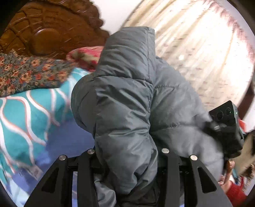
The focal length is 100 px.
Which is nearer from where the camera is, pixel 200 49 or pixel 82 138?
pixel 82 138

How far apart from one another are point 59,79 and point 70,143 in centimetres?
18.4

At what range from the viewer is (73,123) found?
29.4 centimetres

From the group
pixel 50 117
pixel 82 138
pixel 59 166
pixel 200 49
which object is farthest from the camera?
pixel 200 49

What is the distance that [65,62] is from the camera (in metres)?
0.238

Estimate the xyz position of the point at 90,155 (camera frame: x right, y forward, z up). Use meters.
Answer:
(-0.031, 0.071, -0.039)

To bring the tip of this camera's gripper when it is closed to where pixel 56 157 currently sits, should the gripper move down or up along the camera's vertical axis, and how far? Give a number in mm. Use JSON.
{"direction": "down", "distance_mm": 89}

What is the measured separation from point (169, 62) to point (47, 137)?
127.4 centimetres

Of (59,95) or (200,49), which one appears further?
(200,49)

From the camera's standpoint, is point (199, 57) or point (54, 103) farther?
point (199, 57)

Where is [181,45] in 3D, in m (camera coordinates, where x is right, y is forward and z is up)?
(0.669, 0.881, 0.773)

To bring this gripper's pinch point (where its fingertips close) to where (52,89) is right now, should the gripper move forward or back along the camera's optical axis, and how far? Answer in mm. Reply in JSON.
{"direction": "forward", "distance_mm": 67}

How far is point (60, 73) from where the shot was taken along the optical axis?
21.9cm

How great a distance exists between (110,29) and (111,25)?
0.051 m

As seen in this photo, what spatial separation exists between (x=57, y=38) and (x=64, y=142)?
552mm

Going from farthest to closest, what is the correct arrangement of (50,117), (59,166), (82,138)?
(82,138) → (50,117) → (59,166)

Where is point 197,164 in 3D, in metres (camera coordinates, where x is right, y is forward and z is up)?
(0.056, 0.054, -0.045)

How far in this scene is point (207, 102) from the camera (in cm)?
106.3

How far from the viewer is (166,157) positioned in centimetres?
7.0

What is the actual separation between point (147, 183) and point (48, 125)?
26.4 cm

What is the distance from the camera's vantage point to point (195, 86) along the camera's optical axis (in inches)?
40.85

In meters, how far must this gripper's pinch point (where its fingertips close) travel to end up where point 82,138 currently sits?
0.205

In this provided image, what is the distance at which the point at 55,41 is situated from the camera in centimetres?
34.2

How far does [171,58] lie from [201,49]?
1.556 feet

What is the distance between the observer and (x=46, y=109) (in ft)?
0.581

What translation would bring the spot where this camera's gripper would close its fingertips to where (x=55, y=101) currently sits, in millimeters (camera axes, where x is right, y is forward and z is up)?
(-183, 71, 52)

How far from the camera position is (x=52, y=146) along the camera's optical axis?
7.61 inches
